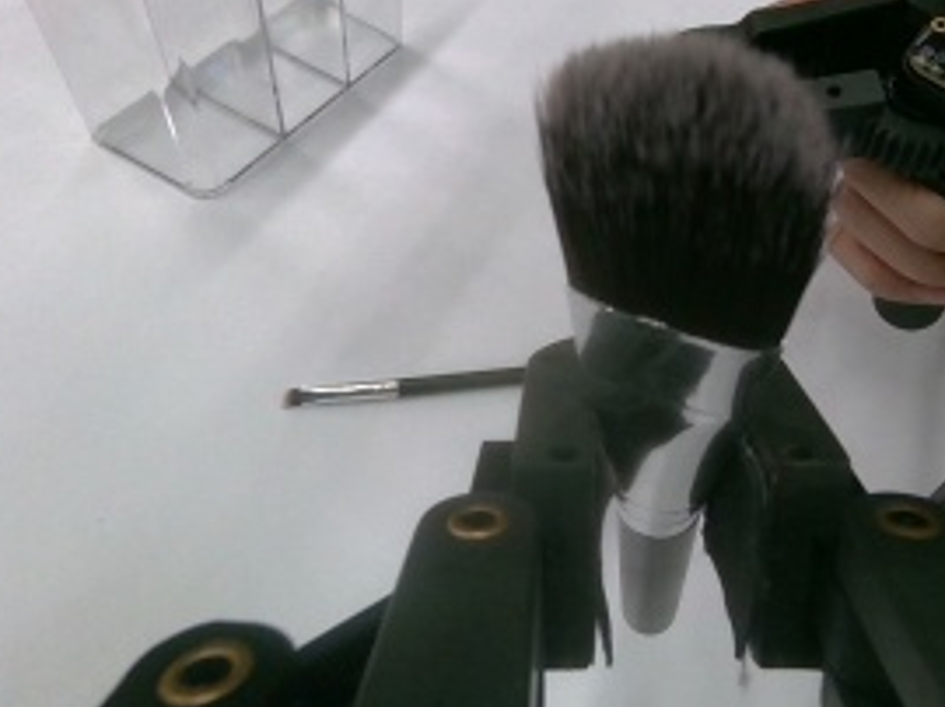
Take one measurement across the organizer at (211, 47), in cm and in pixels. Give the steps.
Physical size: about 11.9 cm
Edges: (57, 64), (376, 64)
Size in pixels = 376 - 57 = 319 px
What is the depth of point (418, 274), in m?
0.28
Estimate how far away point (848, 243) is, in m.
0.23
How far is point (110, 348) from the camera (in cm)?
24.0
